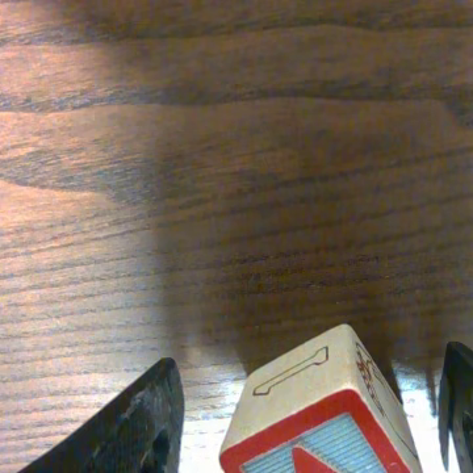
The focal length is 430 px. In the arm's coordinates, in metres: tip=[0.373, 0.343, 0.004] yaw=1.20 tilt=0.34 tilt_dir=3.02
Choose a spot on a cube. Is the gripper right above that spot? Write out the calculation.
Cube: pixel (318, 419)
Going straight down, the gripper lands at: (299, 391)
Offset right in the image ≈ 0.005 m
Offset up in the image ≈ 0.004 m
Image right, in the arm's axes = (cos(yaw), sin(yaw)) = (cos(1.20), sin(1.20)) = (0.362, 0.932)
Image up, in the arm's axes = (-sin(yaw), cos(yaw)) = (-0.932, 0.362)
Move = offset right × image right + offset up × image up = 0.005 × (0.362, 0.932) + 0.004 × (-0.932, 0.362) = (-0.002, 0.006) m
Target = tip + move = (0.373, 0.343) + (-0.002, 0.006) = (0.371, 0.349) m
Distance to move = √((-0.002)² + 0.006²) = 0.006 m
Lined up (within 0.02 m)? 0.006 < 0.02, so yes
